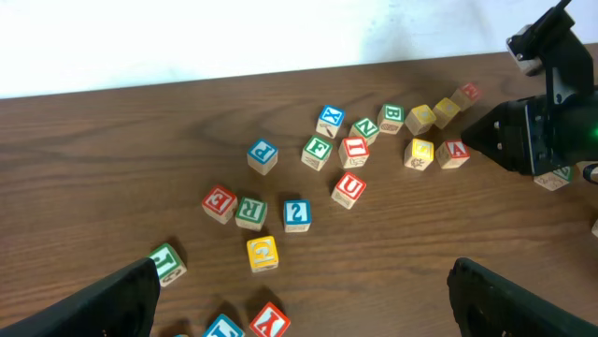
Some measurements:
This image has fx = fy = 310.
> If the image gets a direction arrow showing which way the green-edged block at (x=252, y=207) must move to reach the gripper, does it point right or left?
right
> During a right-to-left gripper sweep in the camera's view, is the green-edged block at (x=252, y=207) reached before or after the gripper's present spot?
after
